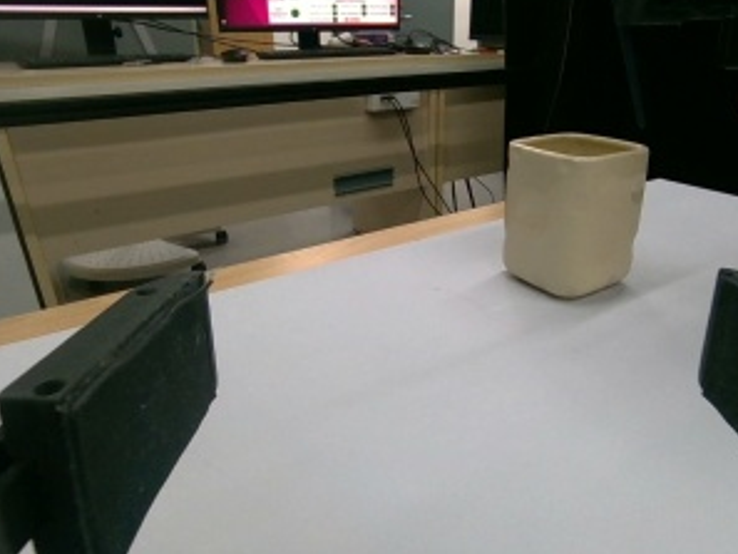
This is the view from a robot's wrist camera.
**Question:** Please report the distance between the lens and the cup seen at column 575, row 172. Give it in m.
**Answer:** 0.357

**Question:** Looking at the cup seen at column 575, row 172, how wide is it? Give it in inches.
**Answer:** 3.8

